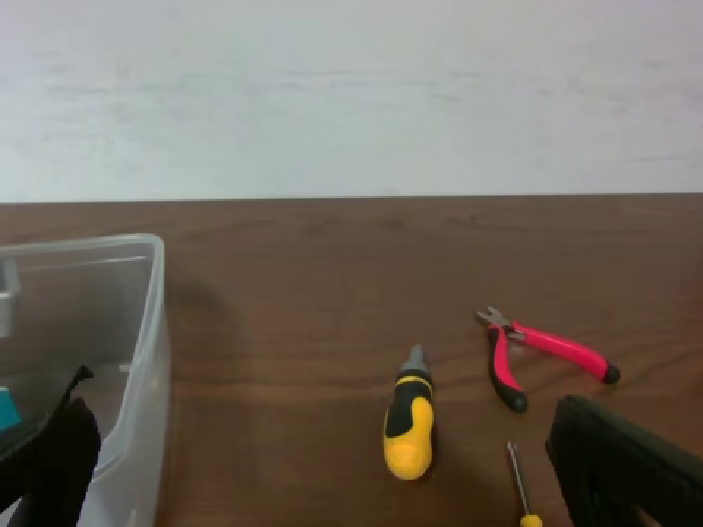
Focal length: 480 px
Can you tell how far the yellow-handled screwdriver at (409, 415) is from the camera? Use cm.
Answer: 27.3
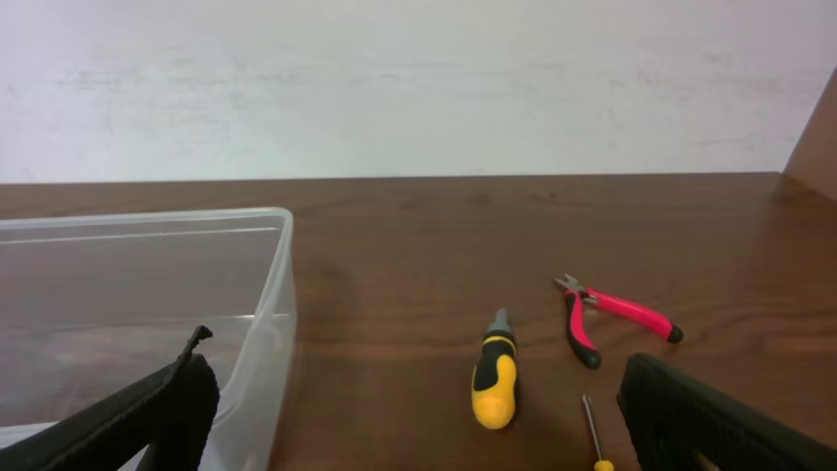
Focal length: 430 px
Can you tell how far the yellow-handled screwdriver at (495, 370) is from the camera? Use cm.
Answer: 27.3
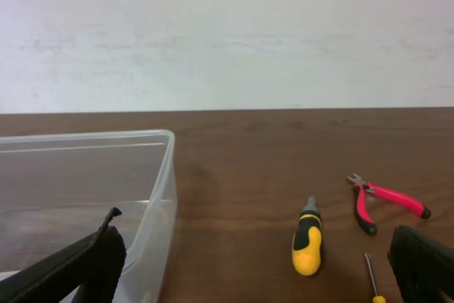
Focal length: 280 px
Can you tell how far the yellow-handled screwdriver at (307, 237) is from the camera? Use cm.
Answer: 27.3
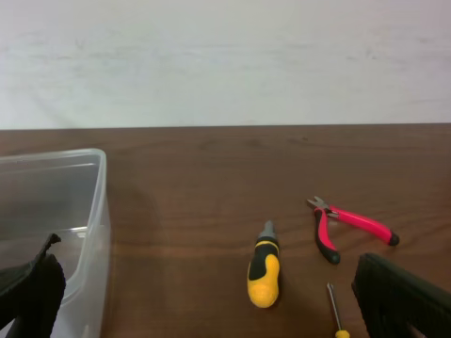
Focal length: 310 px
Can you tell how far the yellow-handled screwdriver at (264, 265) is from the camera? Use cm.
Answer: 27.3
